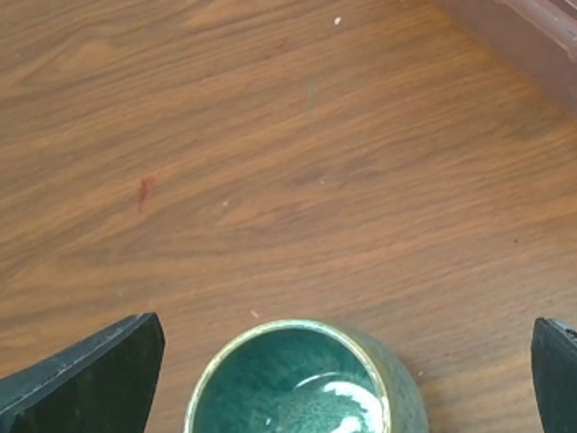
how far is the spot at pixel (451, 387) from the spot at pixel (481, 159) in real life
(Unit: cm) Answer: About 13.7 cm
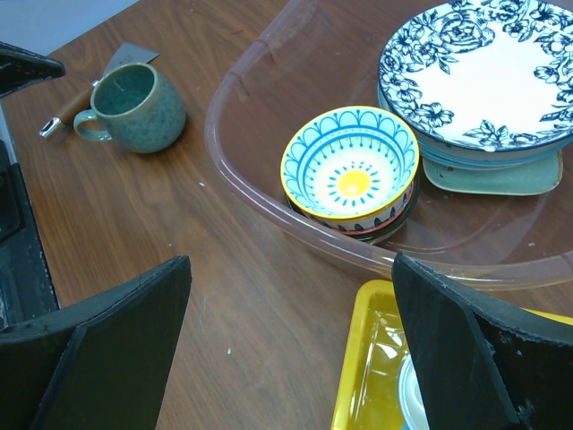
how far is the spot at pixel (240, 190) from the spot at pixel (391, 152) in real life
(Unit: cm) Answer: About 16.0 cm
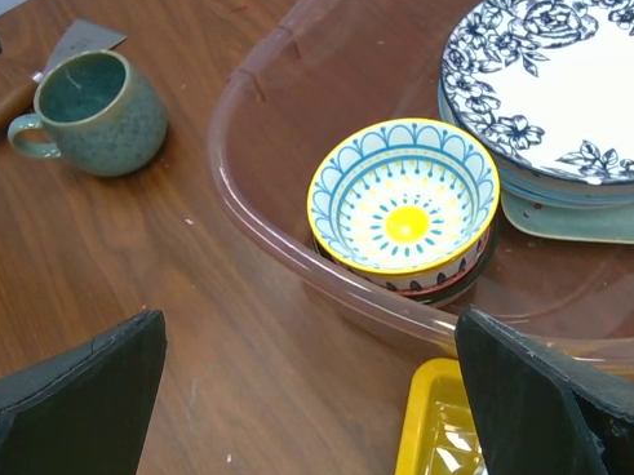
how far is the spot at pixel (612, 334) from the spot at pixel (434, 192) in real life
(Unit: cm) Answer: About 16.6 cm
